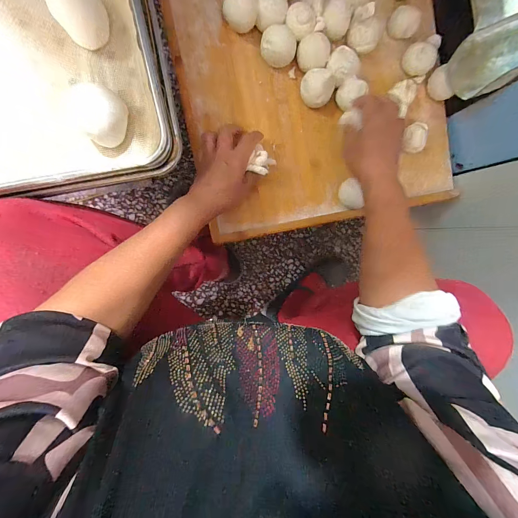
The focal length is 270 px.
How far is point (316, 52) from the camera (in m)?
0.387
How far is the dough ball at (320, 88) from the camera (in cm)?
40.9
